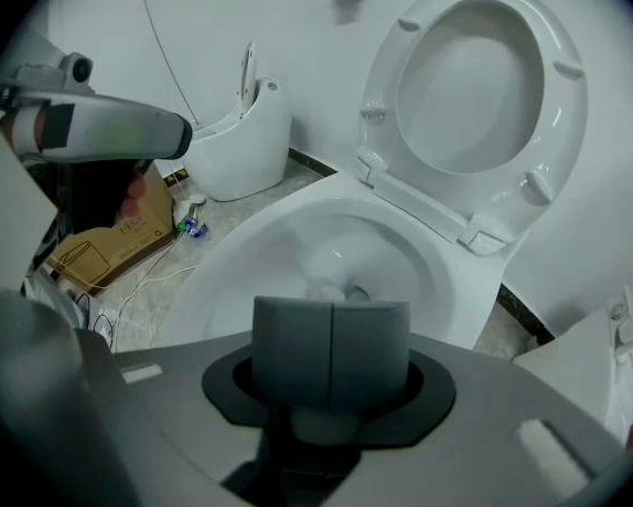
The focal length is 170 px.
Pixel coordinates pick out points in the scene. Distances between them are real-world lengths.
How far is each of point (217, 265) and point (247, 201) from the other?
2.725 ft

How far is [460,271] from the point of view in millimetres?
192

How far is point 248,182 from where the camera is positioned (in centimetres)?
88.4

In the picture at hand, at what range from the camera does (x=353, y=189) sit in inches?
12.24

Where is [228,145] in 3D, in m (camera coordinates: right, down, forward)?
(-0.432, -0.511, 0.669)

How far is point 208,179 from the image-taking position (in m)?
0.776

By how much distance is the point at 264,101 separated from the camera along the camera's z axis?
0.602 metres

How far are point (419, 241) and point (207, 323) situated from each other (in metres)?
0.343

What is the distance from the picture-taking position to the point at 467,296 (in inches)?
6.70

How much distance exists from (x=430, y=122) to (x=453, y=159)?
81mm

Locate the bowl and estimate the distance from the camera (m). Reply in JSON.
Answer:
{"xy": [419, 256], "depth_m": 0.263}

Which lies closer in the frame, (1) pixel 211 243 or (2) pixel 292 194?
(2) pixel 292 194

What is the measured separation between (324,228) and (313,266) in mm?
83

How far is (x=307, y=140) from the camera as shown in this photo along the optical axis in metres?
0.980

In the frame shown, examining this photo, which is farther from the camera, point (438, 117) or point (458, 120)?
point (438, 117)

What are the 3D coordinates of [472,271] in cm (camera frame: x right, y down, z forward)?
(23.1, 3.0, 18.9)

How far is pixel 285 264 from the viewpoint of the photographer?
300 mm

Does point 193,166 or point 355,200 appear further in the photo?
point 193,166
